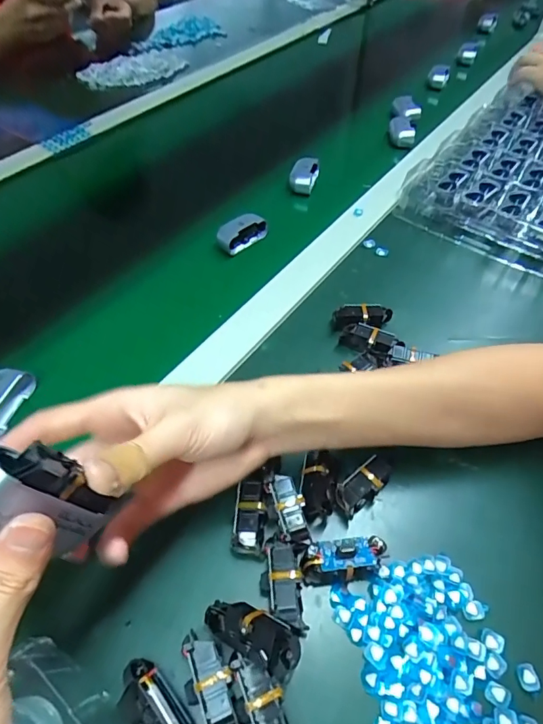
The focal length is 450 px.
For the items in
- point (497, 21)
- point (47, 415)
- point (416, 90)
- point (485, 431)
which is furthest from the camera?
point (497, 21)

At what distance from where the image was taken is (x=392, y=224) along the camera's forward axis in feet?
1.75

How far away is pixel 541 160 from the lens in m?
0.56

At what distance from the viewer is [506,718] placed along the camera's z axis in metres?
0.24

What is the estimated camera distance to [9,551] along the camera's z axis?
0.551ft

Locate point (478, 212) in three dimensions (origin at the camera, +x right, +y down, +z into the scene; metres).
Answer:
(0.224, -0.162, 0.488)

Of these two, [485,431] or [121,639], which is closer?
[121,639]

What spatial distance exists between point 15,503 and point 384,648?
0.716ft

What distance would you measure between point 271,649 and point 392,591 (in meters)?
0.09

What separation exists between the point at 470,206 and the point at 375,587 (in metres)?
0.40

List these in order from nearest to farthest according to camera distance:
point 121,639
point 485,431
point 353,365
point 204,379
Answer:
point 121,639 < point 485,431 < point 353,365 < point 204,379

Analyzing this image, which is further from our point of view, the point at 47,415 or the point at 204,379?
the point at 204,379

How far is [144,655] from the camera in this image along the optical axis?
10.58 inches

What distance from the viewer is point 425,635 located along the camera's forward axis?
26.3 centimetres

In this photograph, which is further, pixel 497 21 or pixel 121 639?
pixel 497 21

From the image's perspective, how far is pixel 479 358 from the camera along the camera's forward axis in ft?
1.03

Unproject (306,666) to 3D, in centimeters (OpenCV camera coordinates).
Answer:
(2.0, 17.7, 26.2)

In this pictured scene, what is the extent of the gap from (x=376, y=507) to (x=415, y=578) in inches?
2.00

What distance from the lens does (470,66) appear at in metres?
0.85

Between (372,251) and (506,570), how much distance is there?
33.1cm

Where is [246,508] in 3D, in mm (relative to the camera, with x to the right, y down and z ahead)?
(-17, 97, 297)

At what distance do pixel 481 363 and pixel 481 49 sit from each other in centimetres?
104.8

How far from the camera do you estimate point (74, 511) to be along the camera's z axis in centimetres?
18.9
